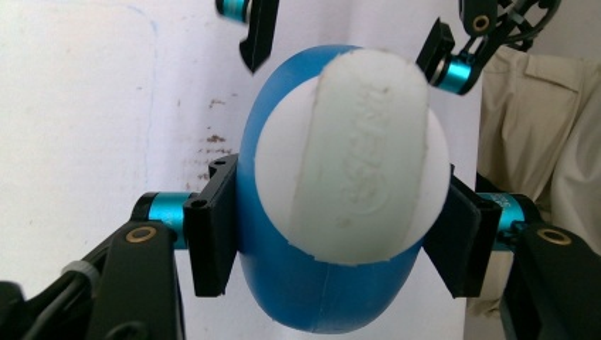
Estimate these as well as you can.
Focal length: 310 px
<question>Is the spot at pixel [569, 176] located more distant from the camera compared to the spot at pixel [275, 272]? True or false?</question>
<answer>true</answer>
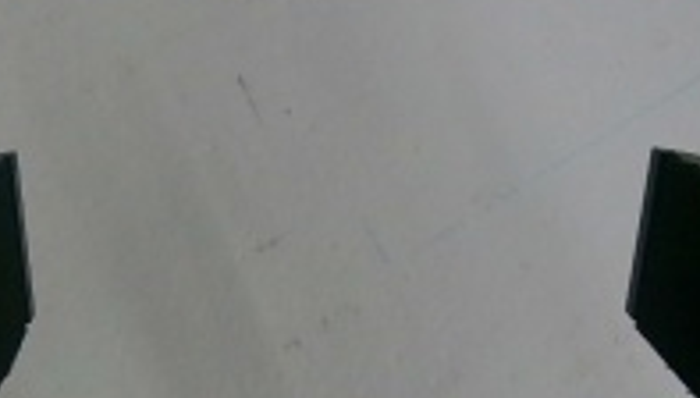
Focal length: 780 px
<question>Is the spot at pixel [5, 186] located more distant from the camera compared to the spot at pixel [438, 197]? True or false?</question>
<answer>false</answer>
